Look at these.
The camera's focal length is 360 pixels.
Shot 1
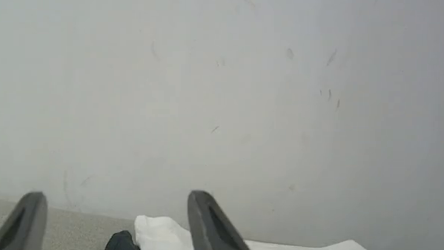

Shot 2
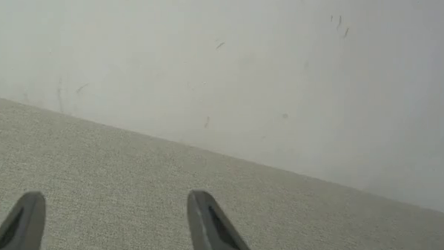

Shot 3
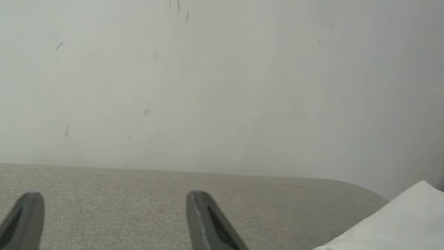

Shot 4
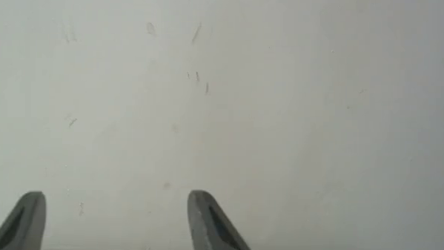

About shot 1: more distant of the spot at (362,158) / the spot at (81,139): spot at (362,158)
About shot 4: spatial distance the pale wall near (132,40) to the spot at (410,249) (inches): 29.1
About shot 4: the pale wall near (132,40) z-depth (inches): 17.9
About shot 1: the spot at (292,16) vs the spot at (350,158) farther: spot at (350,158)
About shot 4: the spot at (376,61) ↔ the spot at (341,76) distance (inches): 2.6
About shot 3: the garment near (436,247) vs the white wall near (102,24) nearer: garment
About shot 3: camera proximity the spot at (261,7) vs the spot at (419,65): spot at (261,7)
